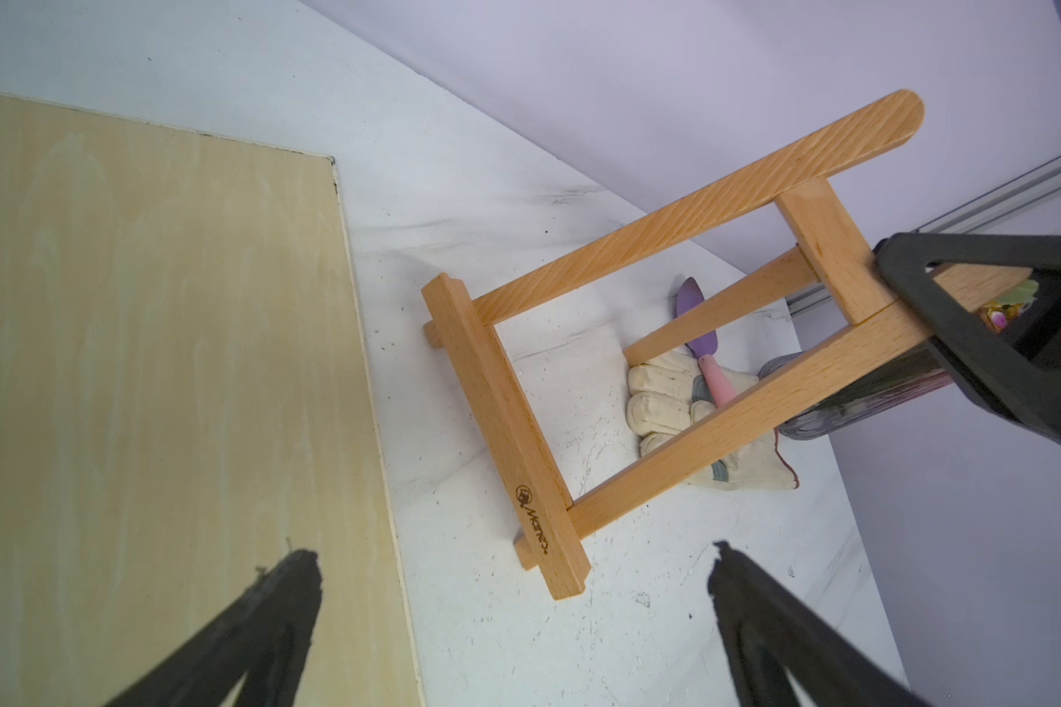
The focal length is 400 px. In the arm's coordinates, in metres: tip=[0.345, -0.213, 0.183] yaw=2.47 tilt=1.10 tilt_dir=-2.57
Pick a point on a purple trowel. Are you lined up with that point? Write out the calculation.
Purple trowel: pixel (718, 384)
Going straight down, the gripper lands at: (363, 589)
Gap right in the image ≈ 0.336 m
Gap up in the image ≈ 0.188 m
Image right, in the arm's axes = (cos(yaw), sin(yaw)) = (cos(2.47), sin(2.47)) = (-0.783, 0.622)
Image up, in the arm's axes = (-sin(yaw), cos(yaw)) = (-0.622, -0.783)
Move = gap right × image right + gap up × image up = 0.336 × (-0.783, 0.622) + 0.188 × (-0.622, -0.783) = (-0.380, 0.062) m
Goal = tip + move = (0.345, -0.213) + (-0.380, 0.062) = (-0.035, -0.151) m
Distance to move = √((-0.380)² + 0.062²) = 0.385 m
Lined up (within 0.02 m)? 0.385 ≥ 0.02, so no
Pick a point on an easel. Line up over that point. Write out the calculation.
Easel: pixel (833, 258)
Going straight down, the gripper lands at: (363, 589)
Gap right in the image ≈ 0.149 m
Gap up in the image ≈ 0.130 m
Image right, in the arm's axes = (cos(yaw), sin(yaw)) = (cos(2.47), sin(2.47)) = (-0.783, 0.622)
Image up, in the arm's axes = (-sin(yaw), cos(yaw)) = (-0.622, -0.783)
Move = gap right × image right + gap up × image up = 0.149 × (-0.783, 0.622) + 0.130 × (-0.622, -0.783) = (-0.198, -0.009) m
Goal = tip + move = (0.345, -0.213) + (-0.198, -0.009) = (0.147, -0.222) m
Distance to move = √((-0.198)² + (-0.009)²) = 0.198 m
Lined up to begin with (within 0.02 m)? 0.198 ≥ 0.02, so no
